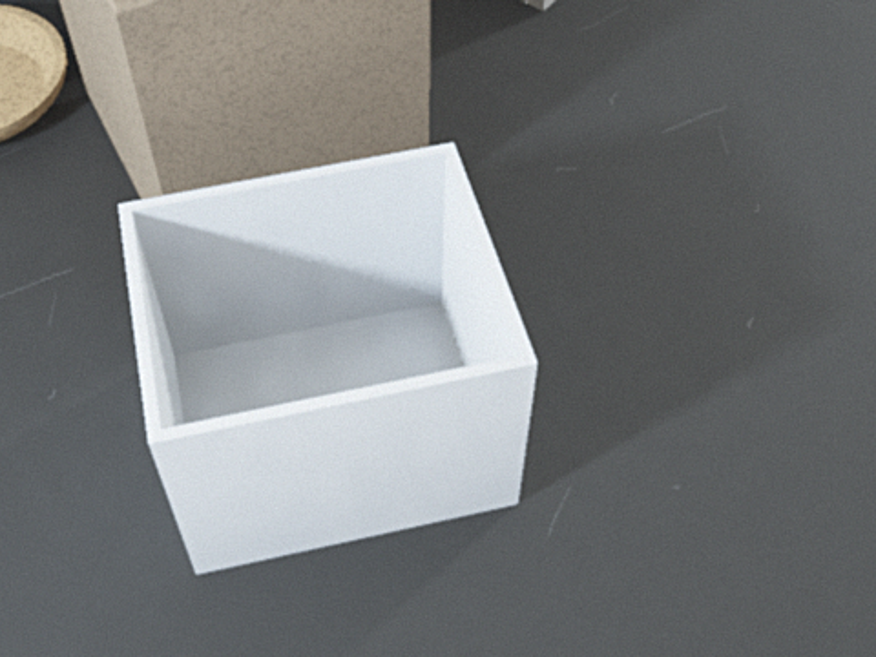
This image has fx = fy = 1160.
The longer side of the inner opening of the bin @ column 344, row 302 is 73 mm.
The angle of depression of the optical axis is 53 degrees.
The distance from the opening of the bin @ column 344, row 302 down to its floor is 56 mm.
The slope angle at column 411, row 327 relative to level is 0 degrees.
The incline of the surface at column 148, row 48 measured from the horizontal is 90 degrees.
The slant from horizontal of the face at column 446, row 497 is 90 degrees.
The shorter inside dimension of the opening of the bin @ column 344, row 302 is 59 mm.
